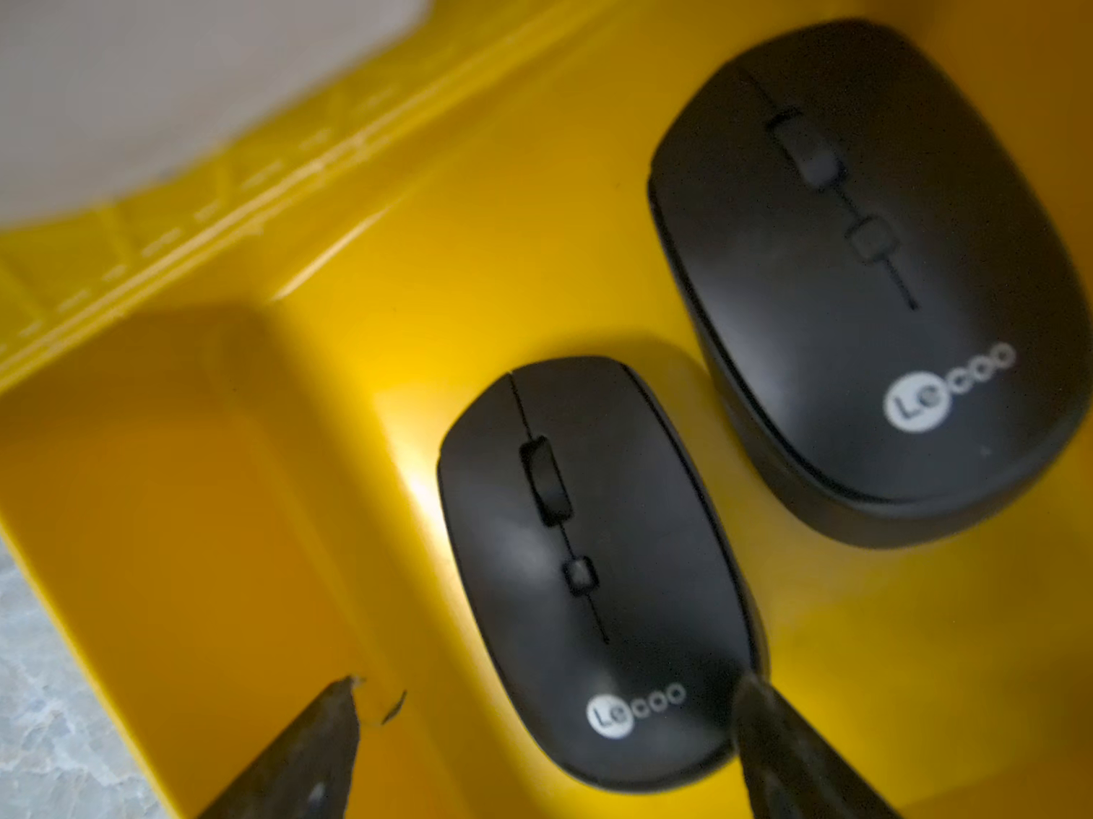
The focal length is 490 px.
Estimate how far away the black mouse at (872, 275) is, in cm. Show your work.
Real size ≈ 9.1 cm
Edges: (771, 41), (978, 519)
Size in the image = √((978 − 771)² + (519 − 41)²) = 521 px
Depth = focal length × real size / size in the image = 490 × 9.1 / 521 = 8.6 cm
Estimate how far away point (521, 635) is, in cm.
10.3
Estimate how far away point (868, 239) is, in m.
0.085
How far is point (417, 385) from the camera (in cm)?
13.5
